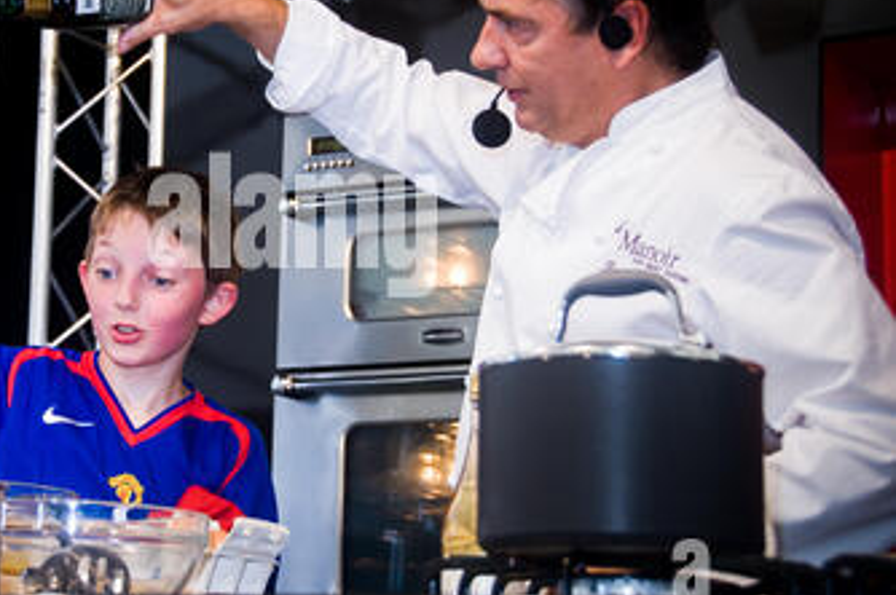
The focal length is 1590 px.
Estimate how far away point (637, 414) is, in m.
0.986
